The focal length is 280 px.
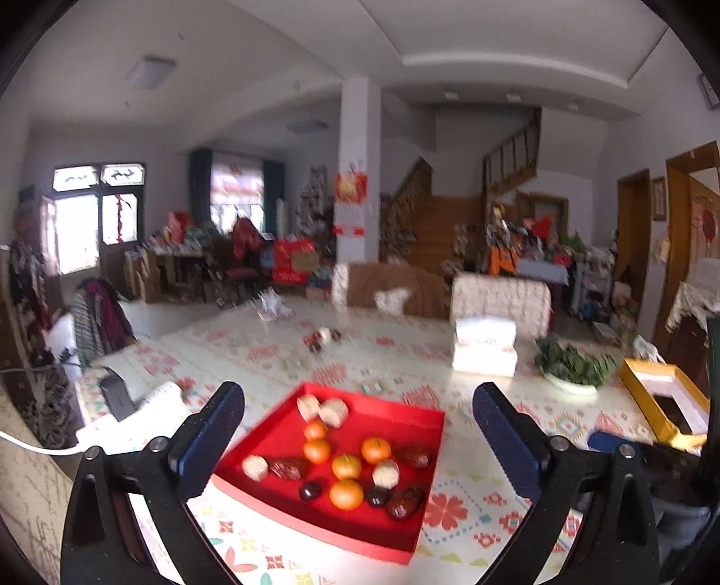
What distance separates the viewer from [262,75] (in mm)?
2601

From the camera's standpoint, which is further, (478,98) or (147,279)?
(147,279)

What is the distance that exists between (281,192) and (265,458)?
7625mm

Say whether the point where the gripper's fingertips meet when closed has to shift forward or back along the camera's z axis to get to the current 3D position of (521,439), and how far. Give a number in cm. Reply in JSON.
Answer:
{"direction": "back", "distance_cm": 6.3}

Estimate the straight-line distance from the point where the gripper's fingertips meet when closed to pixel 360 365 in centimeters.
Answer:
44.8

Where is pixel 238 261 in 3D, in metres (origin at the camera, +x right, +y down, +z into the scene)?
(-1.611, -0.563, 3.424)

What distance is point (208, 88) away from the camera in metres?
2.611

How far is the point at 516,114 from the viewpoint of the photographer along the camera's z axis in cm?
363.2

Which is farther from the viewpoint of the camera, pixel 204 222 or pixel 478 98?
pixel 204 222

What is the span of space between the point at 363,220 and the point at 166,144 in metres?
4.556

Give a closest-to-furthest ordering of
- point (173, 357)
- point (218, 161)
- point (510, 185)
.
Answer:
point (173, 357) < point (510, 185) < point (218, 161)

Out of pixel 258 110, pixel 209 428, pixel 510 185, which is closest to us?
pixel 209 428

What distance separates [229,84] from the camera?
2.664 meters

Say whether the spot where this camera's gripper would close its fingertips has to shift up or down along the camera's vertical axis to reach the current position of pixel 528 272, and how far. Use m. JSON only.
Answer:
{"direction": "up", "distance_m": 0.358}

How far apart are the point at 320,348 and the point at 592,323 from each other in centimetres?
361.9

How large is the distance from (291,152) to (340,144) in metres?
4.899

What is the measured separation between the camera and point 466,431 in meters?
0.361

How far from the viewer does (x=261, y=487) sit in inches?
10.01

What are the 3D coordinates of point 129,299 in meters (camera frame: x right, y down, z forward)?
(-3.700, -0.063, 3.341)

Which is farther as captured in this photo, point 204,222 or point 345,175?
point 204,222

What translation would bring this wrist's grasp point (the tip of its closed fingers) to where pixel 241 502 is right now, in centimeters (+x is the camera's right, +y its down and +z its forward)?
(-12.7, 18.1, 9.3)

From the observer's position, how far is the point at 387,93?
114.12 inches

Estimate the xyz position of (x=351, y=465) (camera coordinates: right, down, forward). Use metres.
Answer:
(-0.008, 0.183, 0.276)

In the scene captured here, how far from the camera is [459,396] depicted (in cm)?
45.3

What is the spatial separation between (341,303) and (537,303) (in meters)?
0.808

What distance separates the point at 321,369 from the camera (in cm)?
54.7

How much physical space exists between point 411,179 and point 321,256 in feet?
7.410
